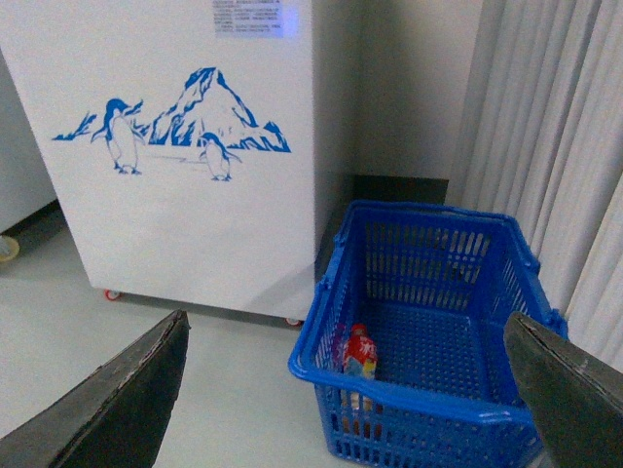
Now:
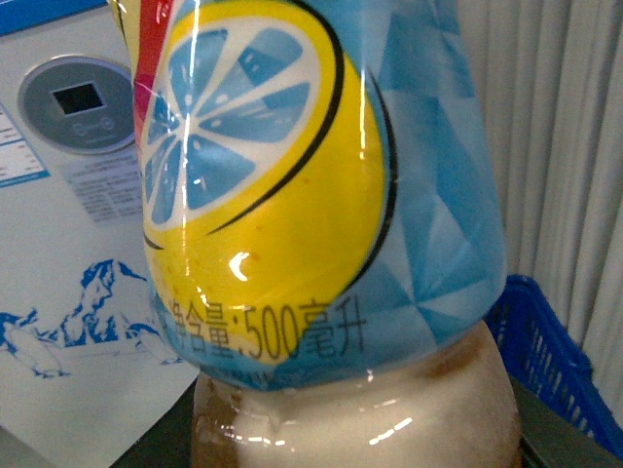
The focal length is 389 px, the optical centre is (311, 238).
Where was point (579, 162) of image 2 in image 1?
out of view
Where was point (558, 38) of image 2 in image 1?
out of view
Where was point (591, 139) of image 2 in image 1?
out of view
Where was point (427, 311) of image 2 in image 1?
out of view
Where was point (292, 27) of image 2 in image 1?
out of view
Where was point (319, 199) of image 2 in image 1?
out of view
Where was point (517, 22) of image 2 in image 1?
out of view
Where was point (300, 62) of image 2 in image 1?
out of view
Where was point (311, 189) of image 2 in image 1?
out of view
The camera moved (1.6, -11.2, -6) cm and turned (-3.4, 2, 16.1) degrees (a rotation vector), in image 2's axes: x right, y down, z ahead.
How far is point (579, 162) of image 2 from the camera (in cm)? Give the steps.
Same point in image 1: out of view, so can't triangulate
Depth ≈ 43.0 cm
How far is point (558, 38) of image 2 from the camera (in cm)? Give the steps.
Same point in image 1: out of view, so can't triangulate
Depth ≈ 42.0 cm
